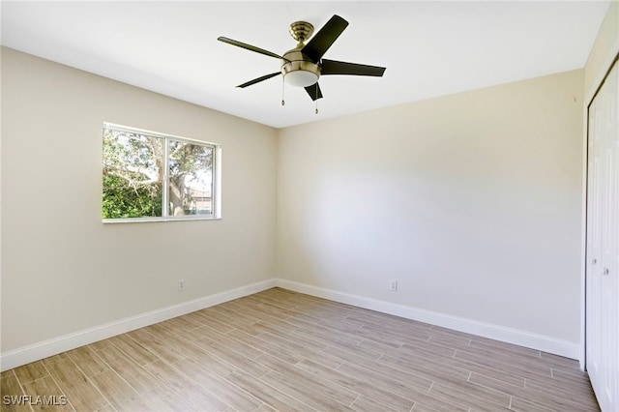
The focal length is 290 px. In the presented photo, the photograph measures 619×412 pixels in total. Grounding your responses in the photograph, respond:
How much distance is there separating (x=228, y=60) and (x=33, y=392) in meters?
2.87

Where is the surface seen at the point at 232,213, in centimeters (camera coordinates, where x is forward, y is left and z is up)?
(414, 109, -10)

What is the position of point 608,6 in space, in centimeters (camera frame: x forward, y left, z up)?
(175, -180, 120)

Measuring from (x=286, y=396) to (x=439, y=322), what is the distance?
2.01 m

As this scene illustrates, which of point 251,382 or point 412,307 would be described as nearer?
point 251,382

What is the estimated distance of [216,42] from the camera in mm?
2205

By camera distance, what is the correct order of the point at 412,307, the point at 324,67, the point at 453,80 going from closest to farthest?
the point at 324,67 → the point at 453,80 → the point at 412,307

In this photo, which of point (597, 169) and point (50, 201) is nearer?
point (597, 169)

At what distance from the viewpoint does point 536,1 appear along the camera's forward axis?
173 centimetres

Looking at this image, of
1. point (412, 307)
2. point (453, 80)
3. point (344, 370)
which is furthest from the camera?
point (412, 307)

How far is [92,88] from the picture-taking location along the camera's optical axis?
2771mm

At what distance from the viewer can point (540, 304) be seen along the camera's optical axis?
273 centimetres

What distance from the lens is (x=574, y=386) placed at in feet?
7.17

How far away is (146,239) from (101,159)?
932 mm

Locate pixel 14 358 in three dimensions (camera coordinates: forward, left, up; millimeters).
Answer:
(2332, 2357, -1219)

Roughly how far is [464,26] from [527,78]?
1.29 metres

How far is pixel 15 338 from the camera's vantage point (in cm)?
235

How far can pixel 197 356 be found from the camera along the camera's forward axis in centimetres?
257

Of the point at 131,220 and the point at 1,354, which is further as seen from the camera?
the point at 131,220

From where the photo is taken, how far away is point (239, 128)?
4195 millimetres

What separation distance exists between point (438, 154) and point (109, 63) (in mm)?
3342

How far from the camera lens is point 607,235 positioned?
1.84m

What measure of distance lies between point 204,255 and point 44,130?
204cm
